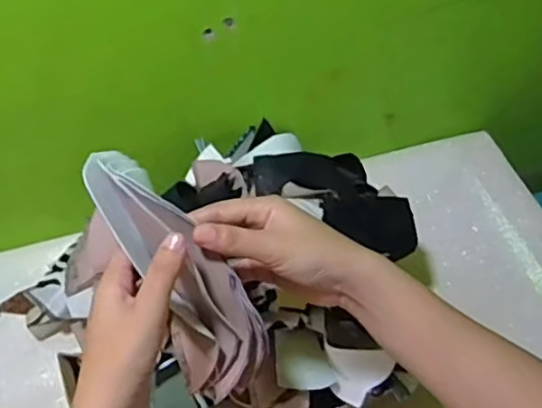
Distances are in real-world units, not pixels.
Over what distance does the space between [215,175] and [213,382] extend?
33.5 centimetres

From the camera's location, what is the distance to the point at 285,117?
0.792 metres

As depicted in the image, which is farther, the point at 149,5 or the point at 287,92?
the point at 287,92

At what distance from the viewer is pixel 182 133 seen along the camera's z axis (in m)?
0.761

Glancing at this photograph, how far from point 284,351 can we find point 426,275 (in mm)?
275

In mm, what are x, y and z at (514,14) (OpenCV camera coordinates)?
(324, -253, 807)

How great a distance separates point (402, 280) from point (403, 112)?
0.472 meters

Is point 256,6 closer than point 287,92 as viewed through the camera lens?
Yes

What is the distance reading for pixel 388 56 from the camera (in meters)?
0.764

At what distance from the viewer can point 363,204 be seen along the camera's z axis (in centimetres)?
63.9

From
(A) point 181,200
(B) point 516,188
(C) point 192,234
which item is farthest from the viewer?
(B) point 516,188

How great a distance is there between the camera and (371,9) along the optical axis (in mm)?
709

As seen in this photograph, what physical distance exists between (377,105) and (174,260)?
0.511m

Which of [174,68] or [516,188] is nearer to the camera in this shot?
[174,68]

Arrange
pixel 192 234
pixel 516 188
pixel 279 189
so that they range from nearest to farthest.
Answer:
pixel 192 234 < pixel 279 189 < pixel 516 188

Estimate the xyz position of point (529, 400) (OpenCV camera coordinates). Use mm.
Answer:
(158, 119, 381)

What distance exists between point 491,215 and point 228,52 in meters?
0.398

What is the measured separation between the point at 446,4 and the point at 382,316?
0.472 metres

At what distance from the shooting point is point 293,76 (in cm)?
75.0

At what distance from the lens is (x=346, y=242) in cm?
41.4

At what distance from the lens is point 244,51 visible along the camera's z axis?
2.291 feet

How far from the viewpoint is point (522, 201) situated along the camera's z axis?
804 mm

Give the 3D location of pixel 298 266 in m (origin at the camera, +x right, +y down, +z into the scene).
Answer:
(0.018, 0.040, 0.402)
